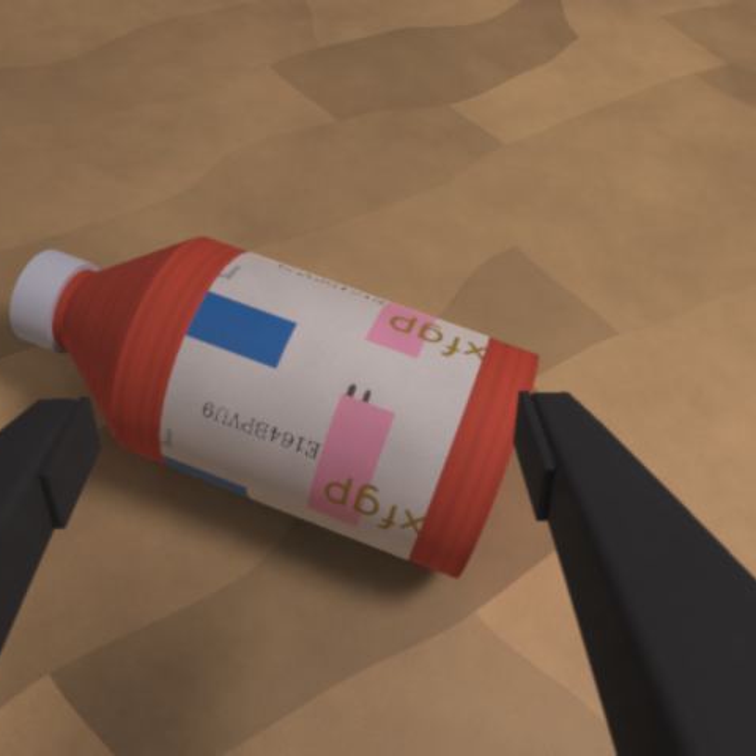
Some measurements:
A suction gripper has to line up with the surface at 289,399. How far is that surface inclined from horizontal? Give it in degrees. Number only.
37
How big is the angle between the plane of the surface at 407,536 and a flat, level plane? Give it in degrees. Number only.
82
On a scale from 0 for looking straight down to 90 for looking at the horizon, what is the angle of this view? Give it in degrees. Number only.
36
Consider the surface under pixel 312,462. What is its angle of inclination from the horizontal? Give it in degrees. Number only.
61
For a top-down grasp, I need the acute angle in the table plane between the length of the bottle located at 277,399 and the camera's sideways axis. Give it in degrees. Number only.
20
